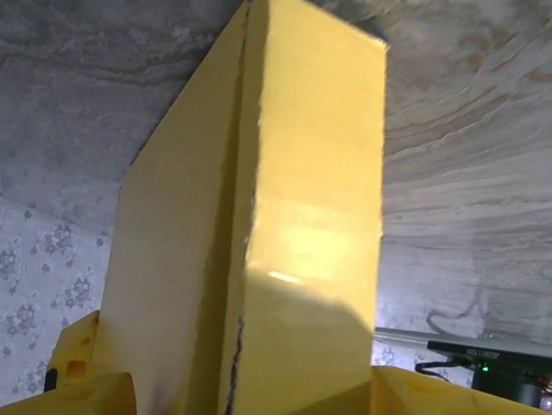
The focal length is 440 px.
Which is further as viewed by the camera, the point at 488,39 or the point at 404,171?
the point at 404,171

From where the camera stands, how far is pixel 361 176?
0.278 feet

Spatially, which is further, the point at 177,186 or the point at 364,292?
the point at 177,186

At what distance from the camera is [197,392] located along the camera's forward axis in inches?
2.96

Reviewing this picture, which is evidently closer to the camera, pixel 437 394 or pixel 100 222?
pixel 437 394

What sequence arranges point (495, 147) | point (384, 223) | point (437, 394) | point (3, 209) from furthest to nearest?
point (3, 209), point (384, 223), point (495, 147), point (437, 394)

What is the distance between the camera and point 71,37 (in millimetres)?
131

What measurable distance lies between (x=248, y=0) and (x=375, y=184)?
0.047 m

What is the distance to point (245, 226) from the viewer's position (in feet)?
0.245

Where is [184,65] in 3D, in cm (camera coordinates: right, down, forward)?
(-2.7, -4.1, 12.7)

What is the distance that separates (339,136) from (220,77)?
0.107ft

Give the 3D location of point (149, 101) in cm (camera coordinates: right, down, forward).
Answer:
(-4.6, -3.8, 15.6)

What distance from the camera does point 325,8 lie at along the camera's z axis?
0.091 m

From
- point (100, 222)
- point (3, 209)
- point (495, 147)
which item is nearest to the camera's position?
point (495, 147)

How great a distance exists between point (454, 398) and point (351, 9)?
75 millimetres

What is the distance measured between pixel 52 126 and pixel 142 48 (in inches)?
4.82

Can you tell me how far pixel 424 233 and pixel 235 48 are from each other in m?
0.134

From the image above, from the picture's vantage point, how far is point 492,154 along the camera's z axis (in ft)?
0.398

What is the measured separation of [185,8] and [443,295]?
253 mm

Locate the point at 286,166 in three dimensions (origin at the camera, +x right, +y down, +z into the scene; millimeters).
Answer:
(2, -7, 78)

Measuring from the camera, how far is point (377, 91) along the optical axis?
8.9 centimetres

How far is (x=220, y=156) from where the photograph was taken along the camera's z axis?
0.087 metres

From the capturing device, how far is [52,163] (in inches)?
11.84
